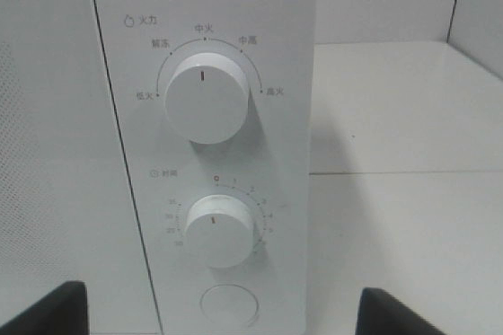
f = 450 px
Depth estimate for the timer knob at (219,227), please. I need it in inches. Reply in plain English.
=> It's roughly 8.9 in from the lens.
